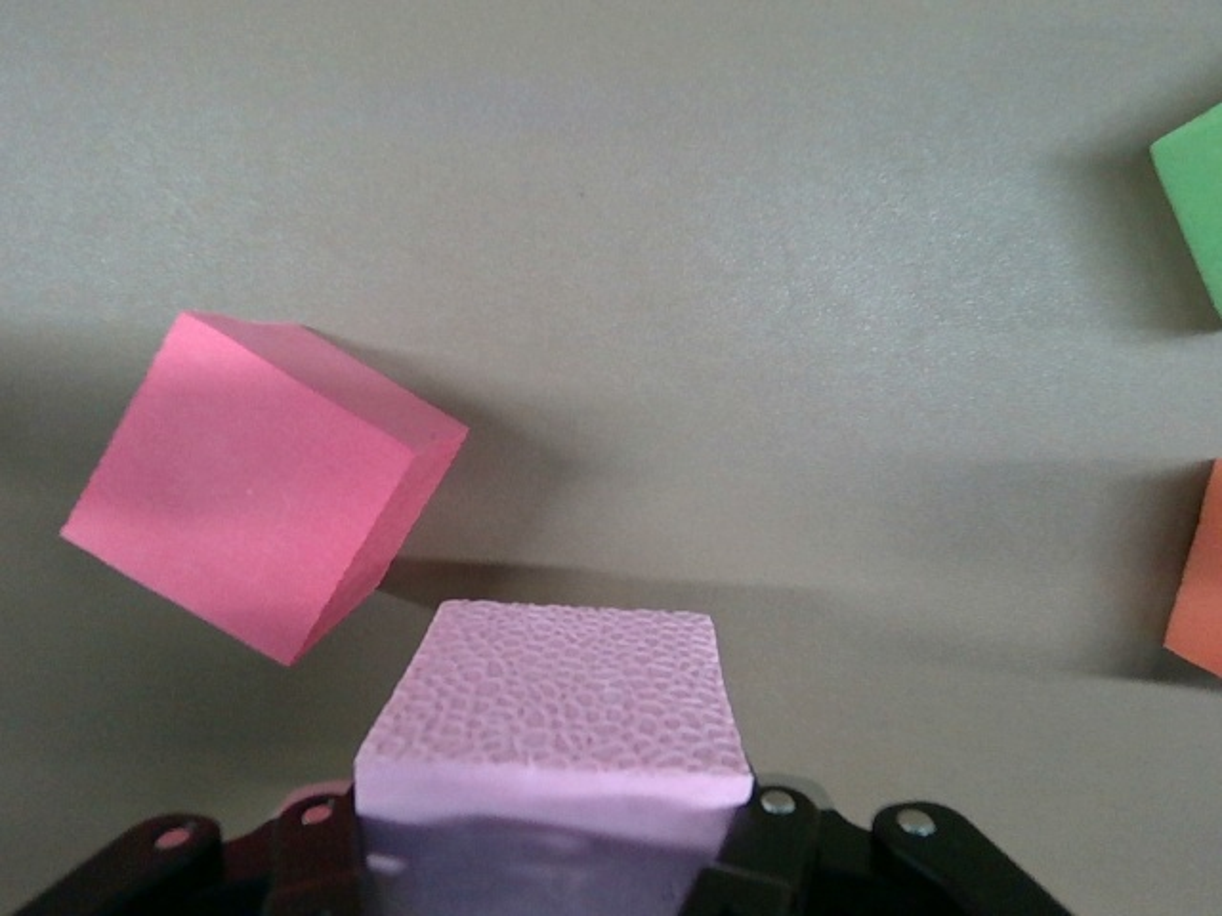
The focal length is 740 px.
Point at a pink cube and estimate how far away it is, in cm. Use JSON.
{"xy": [556, 733], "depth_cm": 12.7}
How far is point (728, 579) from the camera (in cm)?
22.6
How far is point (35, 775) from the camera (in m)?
0.236
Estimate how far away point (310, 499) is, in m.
0.162
